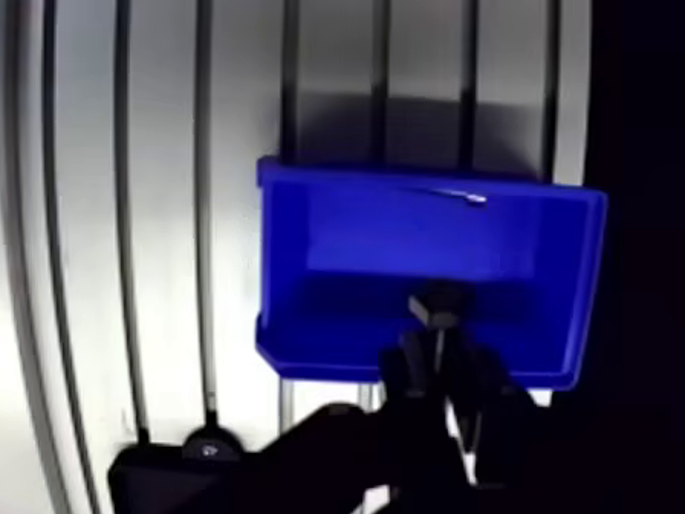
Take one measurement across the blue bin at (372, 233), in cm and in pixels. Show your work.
True size: about 17.0 cm
Opposite edges: (264, 267), (593, 295)
Size in pixels = sqrt((593 - 264)^2 + (295 - 267)^2) = 330 px
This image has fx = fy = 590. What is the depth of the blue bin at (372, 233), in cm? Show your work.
Distance = focal length * true size / size in pixels = 590 * 17.0 / 330 = 30.4 cm
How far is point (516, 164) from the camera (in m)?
0.323
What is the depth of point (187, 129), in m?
0.320
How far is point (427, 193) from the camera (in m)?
0.328
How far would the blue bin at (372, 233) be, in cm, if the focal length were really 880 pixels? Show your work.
Distance = focal length * true size / size in pixels = 880 * 17.0 / 330 = 45.3 cm
